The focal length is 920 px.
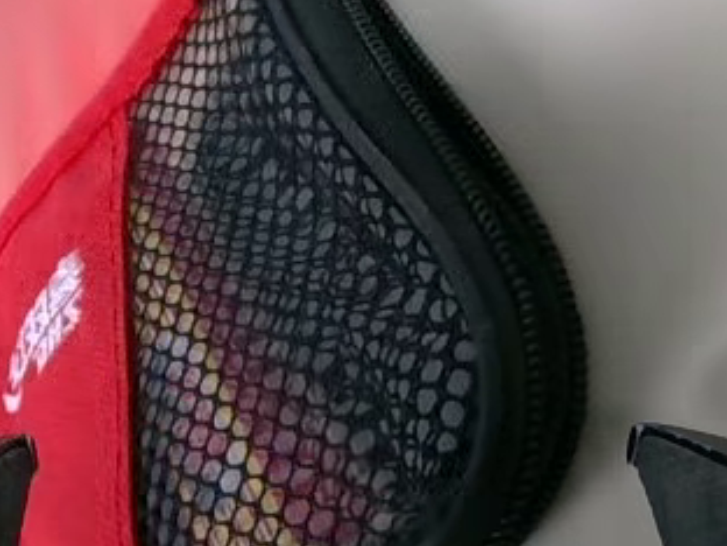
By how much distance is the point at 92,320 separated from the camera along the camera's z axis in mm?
170

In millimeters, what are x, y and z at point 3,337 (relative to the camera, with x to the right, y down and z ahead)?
(-79, 14, 193)

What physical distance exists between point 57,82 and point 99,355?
73 mm

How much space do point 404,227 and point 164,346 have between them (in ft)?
0.164

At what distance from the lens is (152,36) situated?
18.3cm

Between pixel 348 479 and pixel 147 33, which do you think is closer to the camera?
pixel 348 479

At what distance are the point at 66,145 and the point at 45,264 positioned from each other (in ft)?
0.085

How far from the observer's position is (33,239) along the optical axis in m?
0.192

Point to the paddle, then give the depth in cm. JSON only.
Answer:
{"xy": [231, 418], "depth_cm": 14.1}

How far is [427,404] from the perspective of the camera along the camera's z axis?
0.122m

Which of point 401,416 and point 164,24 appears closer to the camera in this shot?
point 401,416

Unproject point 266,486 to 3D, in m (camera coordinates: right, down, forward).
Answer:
(-0.014, 0.031, 0.133)

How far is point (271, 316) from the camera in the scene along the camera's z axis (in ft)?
0.468

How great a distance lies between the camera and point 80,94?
197mm

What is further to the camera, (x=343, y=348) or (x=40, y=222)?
(x=40, y=222)

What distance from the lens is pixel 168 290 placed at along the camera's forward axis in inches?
6.27

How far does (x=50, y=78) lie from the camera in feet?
0.679
